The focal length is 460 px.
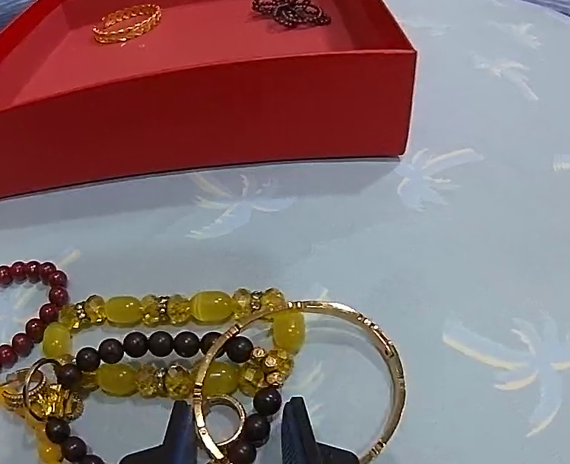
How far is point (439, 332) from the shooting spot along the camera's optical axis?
0.138m

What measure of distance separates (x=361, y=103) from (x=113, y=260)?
113mm

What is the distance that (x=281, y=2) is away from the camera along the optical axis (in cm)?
30.8

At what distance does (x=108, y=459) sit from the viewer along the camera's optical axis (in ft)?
0.380

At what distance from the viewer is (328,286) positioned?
15.3 cm

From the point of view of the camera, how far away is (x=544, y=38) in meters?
0.292

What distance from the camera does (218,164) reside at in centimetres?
19.4

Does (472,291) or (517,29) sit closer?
(472,291)

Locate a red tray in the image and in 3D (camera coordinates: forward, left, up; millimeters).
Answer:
[178,132], at (180, 42, 41)

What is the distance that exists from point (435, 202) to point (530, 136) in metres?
0.080

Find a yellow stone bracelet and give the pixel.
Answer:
[163,309]

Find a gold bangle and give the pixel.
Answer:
(374, 339)

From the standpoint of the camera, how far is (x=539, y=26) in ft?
1.017

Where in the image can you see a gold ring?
(125, 23)

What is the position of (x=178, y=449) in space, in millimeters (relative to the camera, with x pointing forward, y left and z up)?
(88, 22, -46)

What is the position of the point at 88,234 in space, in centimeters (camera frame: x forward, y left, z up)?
(17.8, 8.1, 0.1)

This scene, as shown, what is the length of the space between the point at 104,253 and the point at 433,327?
0.124 metres

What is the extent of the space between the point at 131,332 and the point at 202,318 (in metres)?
0.023

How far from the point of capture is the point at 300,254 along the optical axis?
162 millimetres

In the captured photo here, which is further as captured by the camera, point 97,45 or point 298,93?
point 97,45

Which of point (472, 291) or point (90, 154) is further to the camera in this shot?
point (90, 154)
